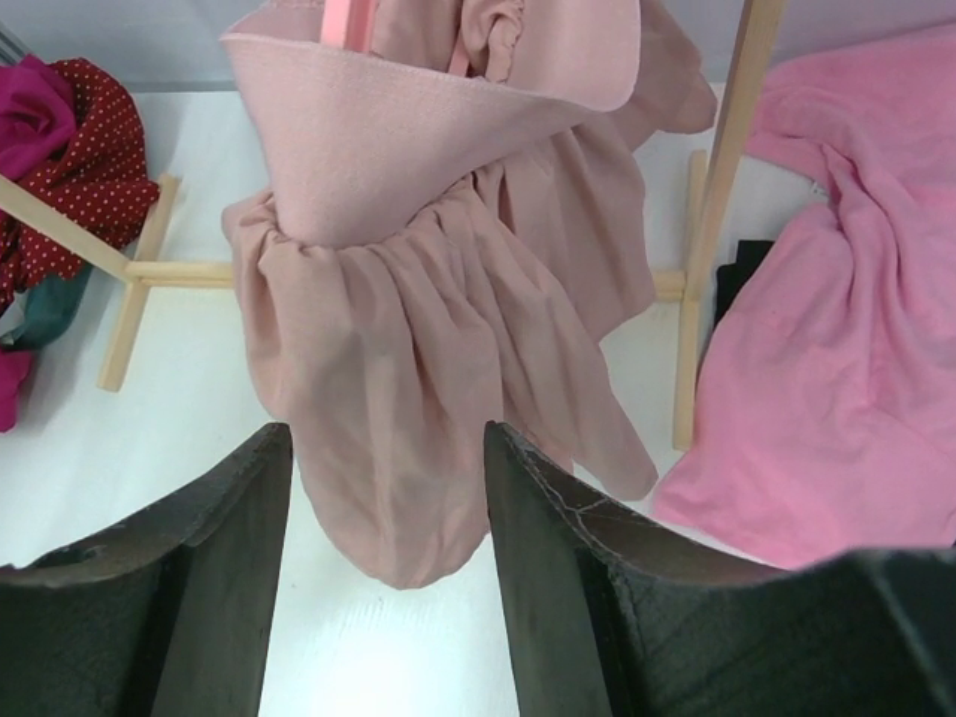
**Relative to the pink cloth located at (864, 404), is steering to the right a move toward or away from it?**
toward

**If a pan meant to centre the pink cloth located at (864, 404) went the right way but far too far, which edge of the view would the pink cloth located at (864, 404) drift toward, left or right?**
left

